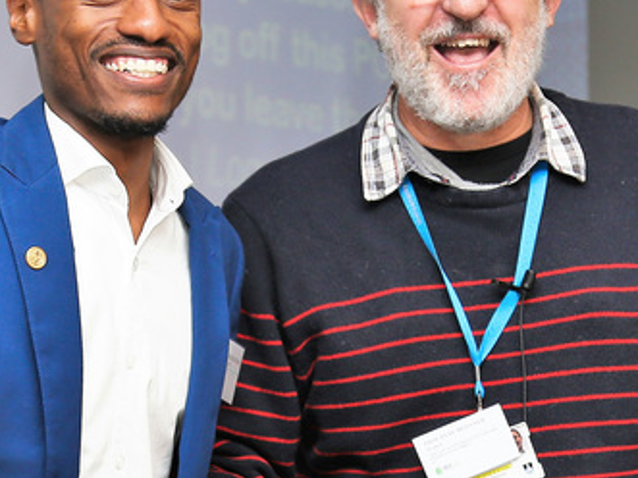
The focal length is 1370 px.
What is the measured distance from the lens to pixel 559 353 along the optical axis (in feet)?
5.77

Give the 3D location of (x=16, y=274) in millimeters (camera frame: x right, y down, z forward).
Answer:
(-312, 37, 1402)

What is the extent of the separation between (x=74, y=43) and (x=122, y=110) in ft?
0.30

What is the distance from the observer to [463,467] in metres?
1.69

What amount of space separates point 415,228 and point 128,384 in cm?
53

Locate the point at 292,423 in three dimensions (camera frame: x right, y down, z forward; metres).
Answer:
(-0.04, 0.24, 1.80)

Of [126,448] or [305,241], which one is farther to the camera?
[305,241]

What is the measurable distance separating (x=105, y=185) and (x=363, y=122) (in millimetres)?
562

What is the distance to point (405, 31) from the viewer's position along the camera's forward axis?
75.2 inches

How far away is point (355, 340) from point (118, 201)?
0.39 meters

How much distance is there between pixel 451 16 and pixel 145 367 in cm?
70

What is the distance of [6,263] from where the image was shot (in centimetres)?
140

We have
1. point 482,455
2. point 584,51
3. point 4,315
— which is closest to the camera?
point 4,315

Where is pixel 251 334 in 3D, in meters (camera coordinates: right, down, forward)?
(-0.09, 0.13, 1.82)

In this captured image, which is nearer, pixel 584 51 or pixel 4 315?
pixel 4 315

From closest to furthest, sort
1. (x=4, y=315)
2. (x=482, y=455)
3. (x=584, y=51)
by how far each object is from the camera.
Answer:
(x=4, y=315), (x=482, y=455), (x=584, y=51)

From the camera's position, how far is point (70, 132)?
1541mm

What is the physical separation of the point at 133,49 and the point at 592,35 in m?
2.76

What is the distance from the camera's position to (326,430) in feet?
5.85

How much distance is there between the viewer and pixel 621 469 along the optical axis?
1741mm

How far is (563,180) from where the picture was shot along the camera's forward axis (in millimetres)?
1884

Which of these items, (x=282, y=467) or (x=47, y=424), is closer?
(x=47, y=424)

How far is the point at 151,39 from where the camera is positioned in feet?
4.98
